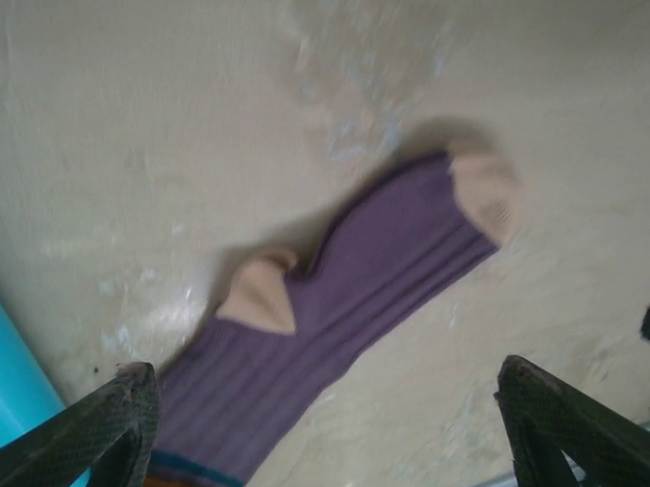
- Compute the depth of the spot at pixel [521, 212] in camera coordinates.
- 25.7 centimetres.
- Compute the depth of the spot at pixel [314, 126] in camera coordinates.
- 19.7 centimetres.
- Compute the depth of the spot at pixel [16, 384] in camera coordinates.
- 17.4 centimetres.
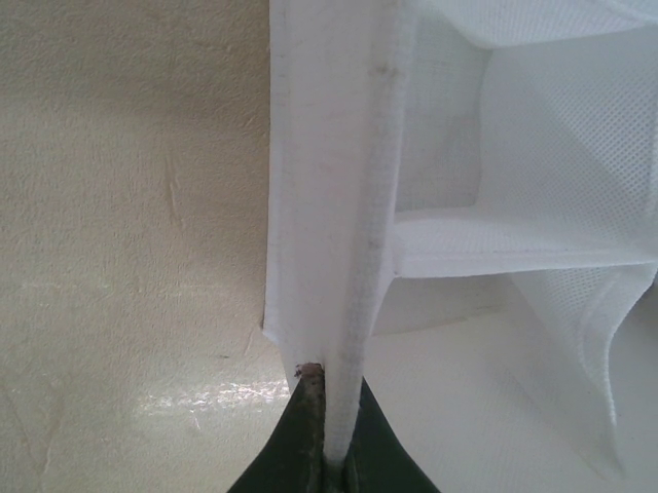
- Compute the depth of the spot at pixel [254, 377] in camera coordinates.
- 16.6 centimetres.
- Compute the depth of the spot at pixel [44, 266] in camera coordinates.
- 13.0 centimetres.
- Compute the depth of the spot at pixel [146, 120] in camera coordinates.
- 12.7 centimetres.
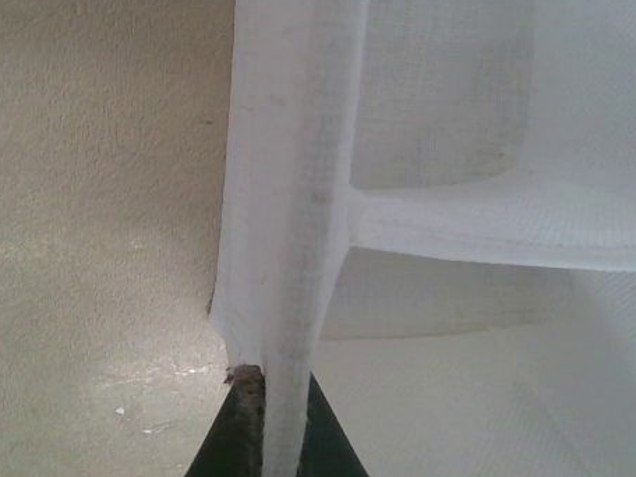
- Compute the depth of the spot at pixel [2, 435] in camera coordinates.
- 16.0 centimetres.
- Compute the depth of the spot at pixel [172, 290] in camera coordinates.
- 15.9 centimetres.
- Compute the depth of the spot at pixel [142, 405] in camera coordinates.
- 17.0 centimetres.
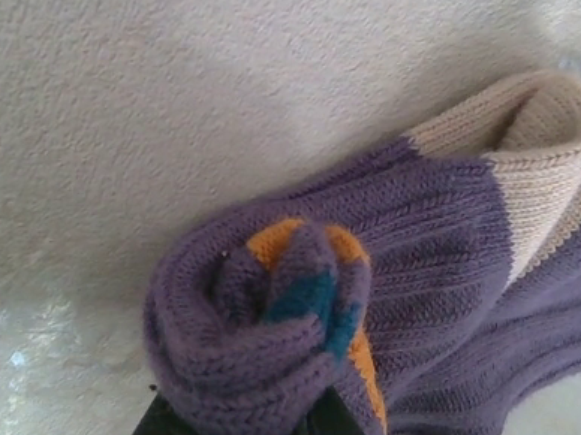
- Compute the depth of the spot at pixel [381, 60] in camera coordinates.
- 9.9 centimetres.
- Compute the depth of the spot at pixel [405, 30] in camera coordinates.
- 9.8 centimetres.
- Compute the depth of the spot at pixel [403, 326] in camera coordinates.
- 11.2 centimetres.
